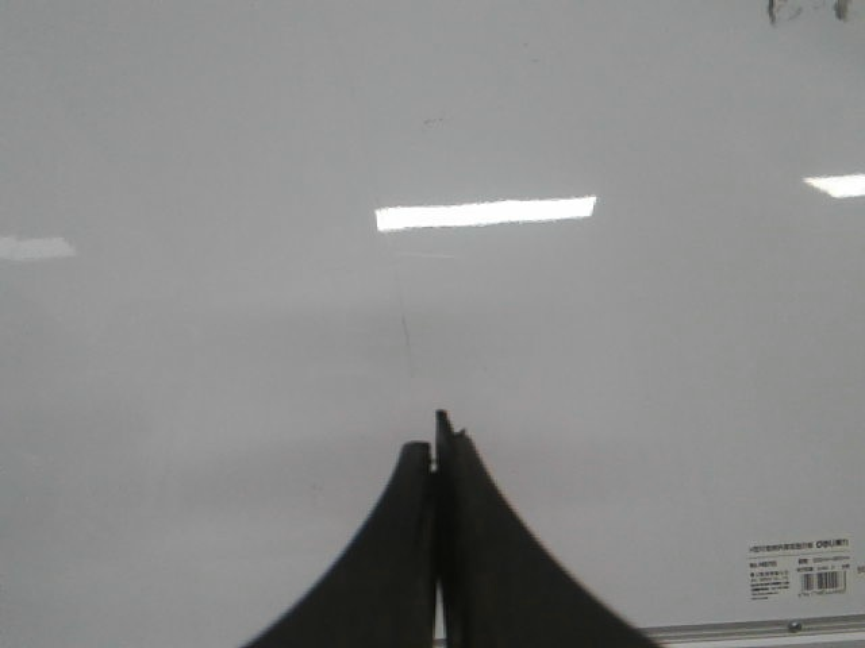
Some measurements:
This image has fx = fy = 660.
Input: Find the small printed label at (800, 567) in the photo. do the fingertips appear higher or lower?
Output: Higher
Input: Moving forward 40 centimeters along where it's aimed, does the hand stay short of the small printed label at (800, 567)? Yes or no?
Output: No
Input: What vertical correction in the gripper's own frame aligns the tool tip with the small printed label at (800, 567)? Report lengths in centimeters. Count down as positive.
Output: 16.2
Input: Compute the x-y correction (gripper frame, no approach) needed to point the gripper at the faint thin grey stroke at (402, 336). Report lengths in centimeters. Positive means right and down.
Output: (-1.7, 5.1)
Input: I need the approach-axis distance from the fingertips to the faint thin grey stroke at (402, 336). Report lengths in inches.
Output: 7.5
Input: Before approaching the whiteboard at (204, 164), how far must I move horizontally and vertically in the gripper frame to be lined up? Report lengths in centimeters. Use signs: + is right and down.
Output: (-10.8, -2.5)
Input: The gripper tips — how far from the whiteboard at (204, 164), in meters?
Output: 0.241
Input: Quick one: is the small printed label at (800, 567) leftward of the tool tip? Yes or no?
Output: No
